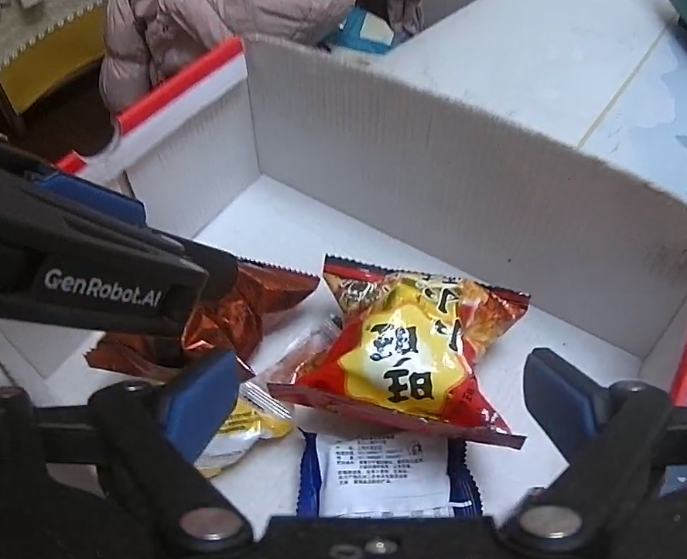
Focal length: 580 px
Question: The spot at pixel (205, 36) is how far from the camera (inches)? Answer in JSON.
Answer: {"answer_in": 32.9}

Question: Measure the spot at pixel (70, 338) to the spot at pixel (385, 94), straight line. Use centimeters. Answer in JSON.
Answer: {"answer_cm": 21.9}

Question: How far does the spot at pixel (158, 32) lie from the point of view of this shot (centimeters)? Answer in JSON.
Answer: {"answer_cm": 90.5}

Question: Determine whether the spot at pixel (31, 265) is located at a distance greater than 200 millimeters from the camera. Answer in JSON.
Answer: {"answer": false}

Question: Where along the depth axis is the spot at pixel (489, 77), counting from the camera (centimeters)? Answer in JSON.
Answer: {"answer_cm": 45.0}

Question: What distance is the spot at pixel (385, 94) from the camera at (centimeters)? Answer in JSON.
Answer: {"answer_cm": 27.7}

